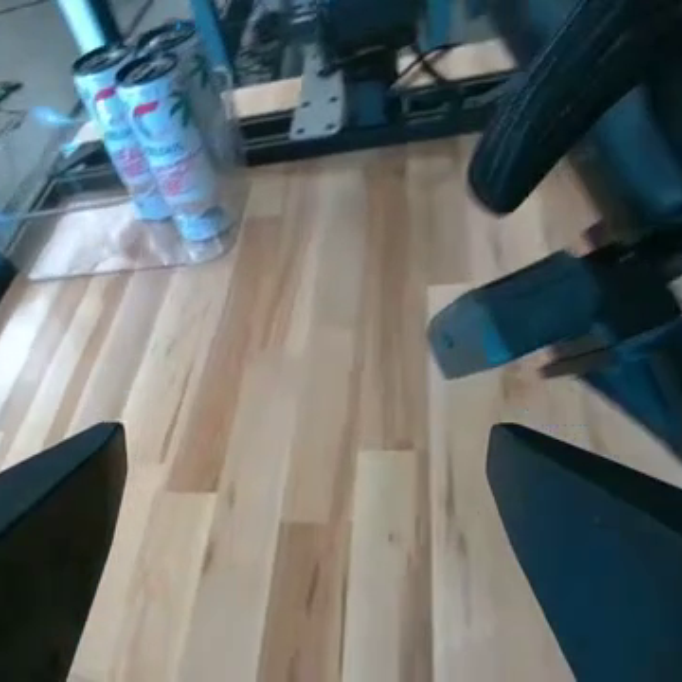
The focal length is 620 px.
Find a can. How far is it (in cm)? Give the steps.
Location: (93, 69)
Edge pixels: (98, 49), (138, 215)
Apparent size = √((138 - 98)² + (215 - 49)²) = 171 px
Real size ≈ 15.3 cm
Depth = focal length × real size / apparent size = 620 × 15.3 / 171 = 55.5 cm
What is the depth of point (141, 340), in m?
0.511
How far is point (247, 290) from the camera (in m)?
0.517
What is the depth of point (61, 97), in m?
3.466
